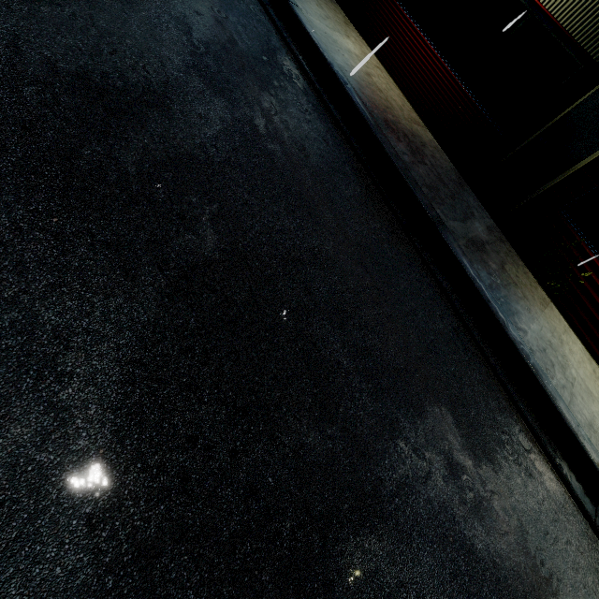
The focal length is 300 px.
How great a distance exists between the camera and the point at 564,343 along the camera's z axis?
5.16m

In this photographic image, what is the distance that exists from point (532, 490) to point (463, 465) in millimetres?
1126

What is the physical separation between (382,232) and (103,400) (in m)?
3.55

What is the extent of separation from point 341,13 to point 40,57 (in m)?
8.02

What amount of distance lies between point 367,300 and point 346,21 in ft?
26.9

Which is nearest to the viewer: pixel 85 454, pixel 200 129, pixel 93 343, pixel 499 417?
pixel 85 454

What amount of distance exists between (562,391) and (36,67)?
6.65m

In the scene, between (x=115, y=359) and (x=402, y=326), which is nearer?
(x=115, y=359)

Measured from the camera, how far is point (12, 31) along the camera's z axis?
2299mm

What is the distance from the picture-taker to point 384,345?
2965 mm

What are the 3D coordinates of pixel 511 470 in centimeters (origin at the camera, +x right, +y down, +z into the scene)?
(223, 180, 315)

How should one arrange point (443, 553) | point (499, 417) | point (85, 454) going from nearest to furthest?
point (85, 454), point (443, 553), point (499, 417)

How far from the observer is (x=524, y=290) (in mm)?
5289

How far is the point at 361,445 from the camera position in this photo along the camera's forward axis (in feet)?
7.51

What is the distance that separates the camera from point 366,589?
6.00 feet

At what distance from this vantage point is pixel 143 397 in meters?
1.66

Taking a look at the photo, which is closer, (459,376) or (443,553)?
(443,553)

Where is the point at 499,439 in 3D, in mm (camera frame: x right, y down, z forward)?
(2196, 1538, 3291)

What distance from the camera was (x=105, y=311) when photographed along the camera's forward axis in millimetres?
1755

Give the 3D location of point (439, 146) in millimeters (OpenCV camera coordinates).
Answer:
(3139, -3433, 6719)

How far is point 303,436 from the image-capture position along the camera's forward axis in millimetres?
2064

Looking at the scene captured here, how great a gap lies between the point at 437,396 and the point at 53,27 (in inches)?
190

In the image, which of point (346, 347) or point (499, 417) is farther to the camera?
point (499, 417)
